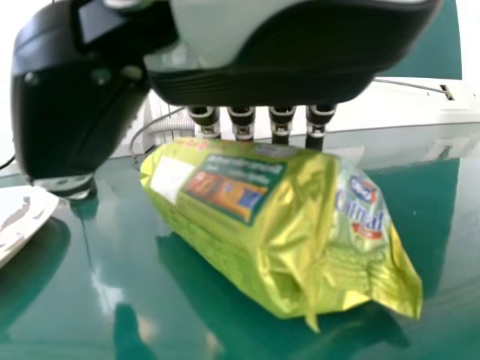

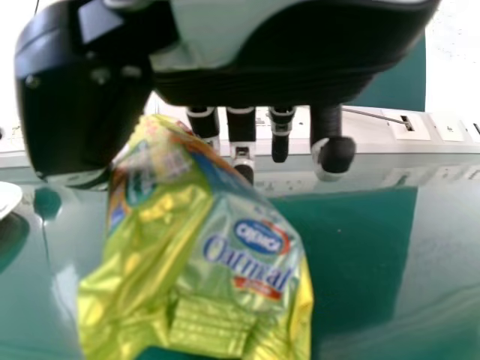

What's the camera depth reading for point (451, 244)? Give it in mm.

232 mm.

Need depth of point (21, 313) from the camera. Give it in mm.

About 120 mm from the camera.

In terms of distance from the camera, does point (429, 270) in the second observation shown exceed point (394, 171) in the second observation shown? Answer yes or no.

no

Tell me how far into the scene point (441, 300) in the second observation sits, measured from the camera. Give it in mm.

It's roughly 163 mm from the lens.

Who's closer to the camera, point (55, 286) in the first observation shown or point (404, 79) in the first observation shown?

Point (55, 286) in the first observation shown, by the look of it.

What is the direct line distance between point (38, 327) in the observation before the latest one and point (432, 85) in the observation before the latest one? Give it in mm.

~727 mm

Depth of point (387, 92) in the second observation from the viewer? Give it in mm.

Depth: 634 mm.

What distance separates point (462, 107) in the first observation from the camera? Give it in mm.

Looks like 522 mm.

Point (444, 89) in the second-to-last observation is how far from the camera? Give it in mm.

Around 539 mm.

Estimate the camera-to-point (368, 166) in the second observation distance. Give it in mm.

Close to 483 mm.

